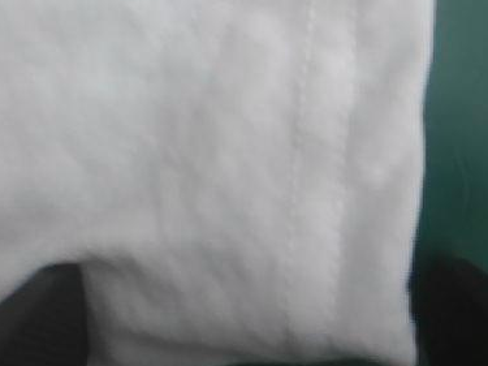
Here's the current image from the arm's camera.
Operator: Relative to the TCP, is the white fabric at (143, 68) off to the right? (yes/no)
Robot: No.
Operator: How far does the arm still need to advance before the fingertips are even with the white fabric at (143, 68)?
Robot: About 0.006 meters.
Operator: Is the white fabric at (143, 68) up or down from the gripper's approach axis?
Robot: Up.
